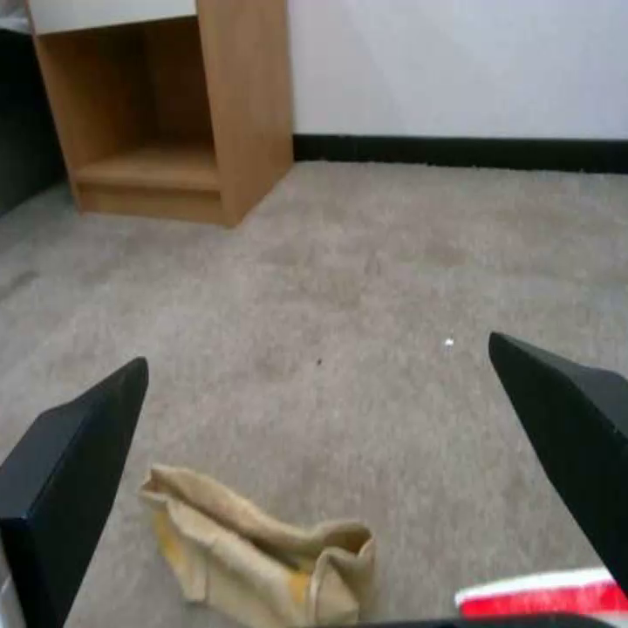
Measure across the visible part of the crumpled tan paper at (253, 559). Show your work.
Real span ≈ 16.8 cm
Edges: (154, 528), (371, 596)
Apparent span = sqrt((371 - 154)^2 + (596 - 528)^2) = 227 px
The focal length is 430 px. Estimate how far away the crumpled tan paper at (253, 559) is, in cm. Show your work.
Depth = focal length * real span / apparent span = 430 * 16.8 / 227 = 31.8 cm
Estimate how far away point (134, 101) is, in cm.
103.5
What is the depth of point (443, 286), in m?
0.592
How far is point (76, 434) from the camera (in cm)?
9.0
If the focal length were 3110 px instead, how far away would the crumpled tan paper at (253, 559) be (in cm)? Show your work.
Depth = focal length * real span / apparent span = 3110 * 16.8 / 227 = 230.2 cm
